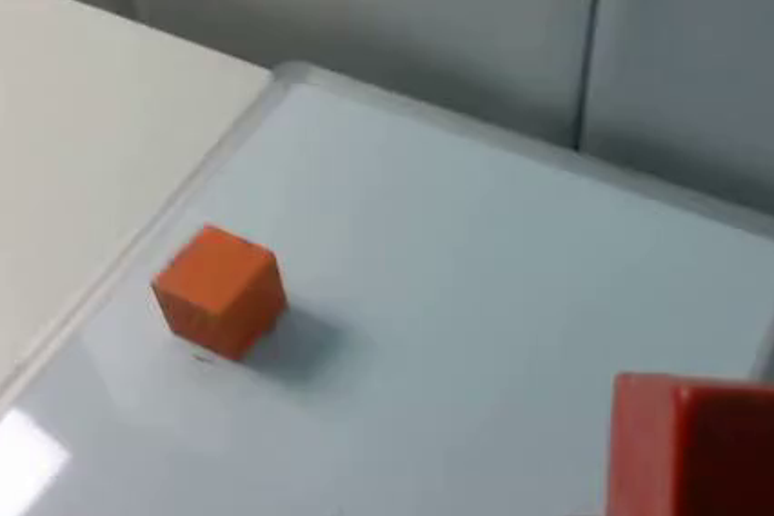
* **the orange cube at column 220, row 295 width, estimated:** 7.3 cm
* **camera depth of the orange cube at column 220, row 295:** 60.6 cm
